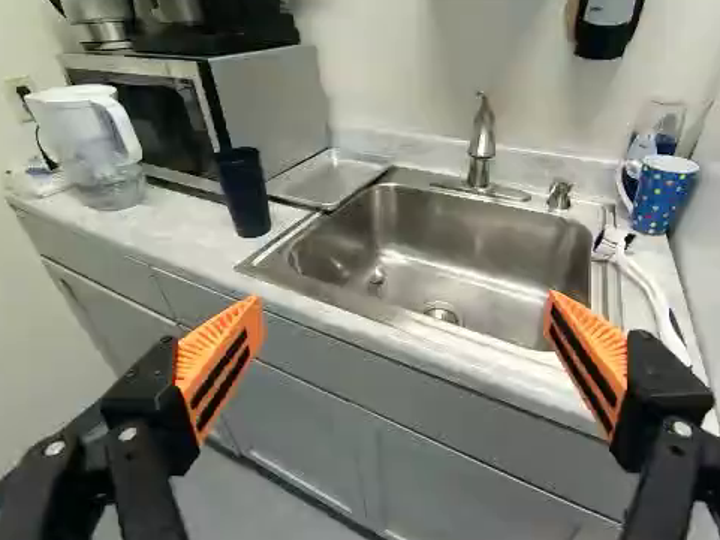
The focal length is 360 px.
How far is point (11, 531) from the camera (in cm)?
7.8
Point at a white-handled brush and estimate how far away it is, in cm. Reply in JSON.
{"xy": [612, 243], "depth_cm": 61.2}
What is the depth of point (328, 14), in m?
0.94
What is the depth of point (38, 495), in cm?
8.5
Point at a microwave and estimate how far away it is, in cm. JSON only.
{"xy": [193, 108], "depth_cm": 72.3}
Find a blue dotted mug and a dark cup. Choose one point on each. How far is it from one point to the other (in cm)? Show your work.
Blue dotted mug: at (668, 177), depth ~ 63.1 cm
Dark cup: at (240, 165), depth ~ 63.0 cm
Difference in the image plane ~ 75.9 cm
Depth difference = 63.1 - 63.0 = 0.1 cm
Straight-line distance = sqrt(difference in the image plane**2 + depth difference**2) = sqrt(75.9**2 + 0.1**2) = 75.9 cm
